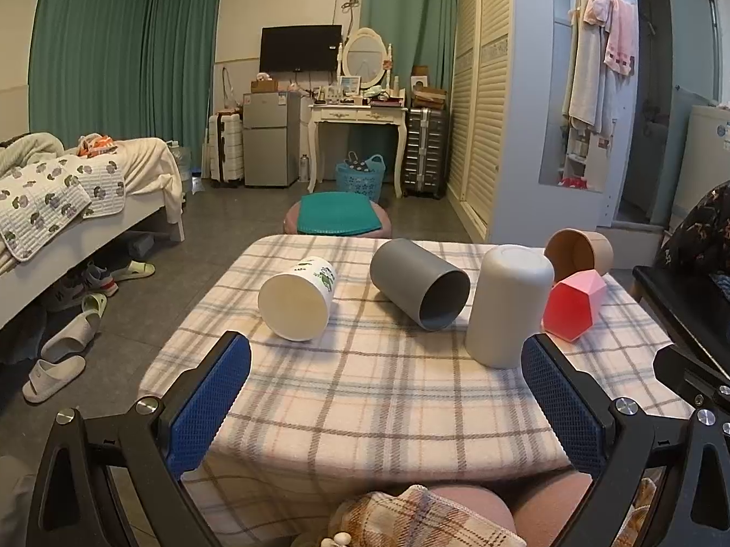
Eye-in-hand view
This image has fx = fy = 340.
If every pixel's x is replaced by image width minus x, does the pink faceted cup near (573, 307) then sit to the right or left of the dark grey cup near (419, 284)?
left

If a caption for this image read 'the brown cup near (579, 252) is on the left, the dark grey cup near (419, 284) is on the right', would the caption contain an error?
yes

If the arm adds an item to the right end of the row formed by the light grey cup near (508, 306) and the white printed cup near (298, 297), which one does it go next to, the white printed cup near (298, 297) or the light grey cup near (508, 306)?
the light grey cup

The arm must reach the brown cup near (579, 252), starting from the white printed cup near (298, 297); which direction across the image is that, left or right?
right

If the brown cup near (579, 252) and the pink faceted cup near (573, 307) were towed in a line straight toward the camera, would the pink faceted cup near (573, 307) be in front?
yes

If the two objects were actually the same size, which would look smaller in the image, the brown cup near (579, 252) or the light grey cup near (508, 306)?
the brown cup

